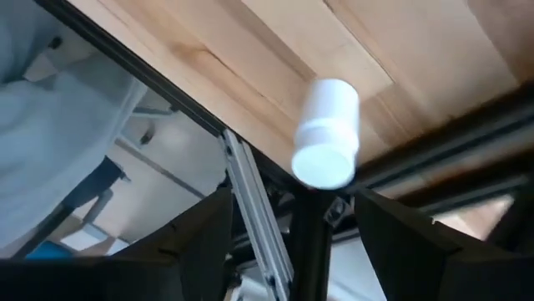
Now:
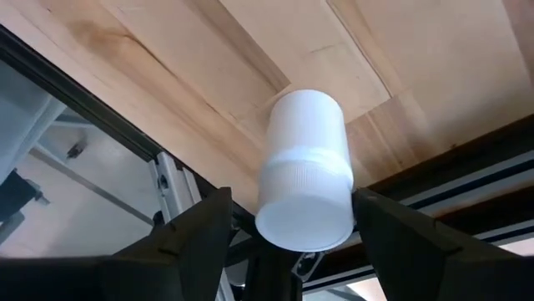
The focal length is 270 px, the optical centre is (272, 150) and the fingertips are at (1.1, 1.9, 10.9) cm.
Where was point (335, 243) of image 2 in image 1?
[344, 183]
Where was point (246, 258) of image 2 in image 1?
[291, 212]
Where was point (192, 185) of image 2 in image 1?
[249, 153]
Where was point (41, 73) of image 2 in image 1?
[149, 78]
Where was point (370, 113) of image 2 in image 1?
[378, 94]
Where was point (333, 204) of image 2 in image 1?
[341, 155]
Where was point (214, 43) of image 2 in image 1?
[261, 50]
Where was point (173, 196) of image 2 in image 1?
[236, 161]
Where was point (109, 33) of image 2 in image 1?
[193, 49]
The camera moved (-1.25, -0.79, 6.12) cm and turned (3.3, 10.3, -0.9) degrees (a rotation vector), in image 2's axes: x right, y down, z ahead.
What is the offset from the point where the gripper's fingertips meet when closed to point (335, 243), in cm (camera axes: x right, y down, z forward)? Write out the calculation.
Same point in image 1: (344, 183)
Lens distortion: small
Without the rotation = (344, 183) rotated by (-3.3, -10.3, 0.9) degrees = (294, 198)
Parallax in y = 198 - 243 = -45 px
Pixels from centre = 198 - 150 = 48 px
Depth = (focal length · move down - pixels from centre · move ahead) / parallax = (270 · (-0.79) - 48 · 6.12) / (-45) = (-213.3 - 293.76) / (-45) = -507.06 / (-45) = 11.3 cm
Right of the camera = (x - centre x) · depth / focal length = (335 - 272) · 11.3 / 270 = 2.6 cm
Down from the camera = (y - centre y) · depth / focal length = (243 - 150) · 11.3 / 270 = 3.9 cm
Offset = (right, down, depth) - fingertips = (2.6, 3.9, 11.3) - (1.1, 1.9, 10.9) = (1.5, 2.0, 0.4) cm
Between the fingers? no
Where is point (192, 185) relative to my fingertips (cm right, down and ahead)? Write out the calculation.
Same point in image 1: (249, 153)
Lens distortion: small
Without the rotation = (249, 153) rotated by (-3.3, -10.3, 0.9) degrees = (199, 168)
Parallax in y = 168 - 185 = -17 px
Pixels from centre = 168 - 150 = 18 px
Depth = (focal length · move down - pixels from centre · move ahead) / parallax = (270 · (-0.79) - 18 · 6.12) / (-17) = (-213.3 - 110.16) / (-17) = -323.46 / (-17) = 19.0 cm
Right of the camera = (x - centre x) · depth / focal length = (192 - 272) · 19.0 / 270 = -5.6 cm
Down from the camera = (y - centre y) · depth / focal length = (185 - 150) · 19.0 / 270 = 2.5 cm
Offset = (right, down, depth) - fingertips = (-5.6, 2.5, 19.0) - (1.1, 1.9, 10.9) = (-6.7, 0.6, 8.1) cm
Between the fingers? no
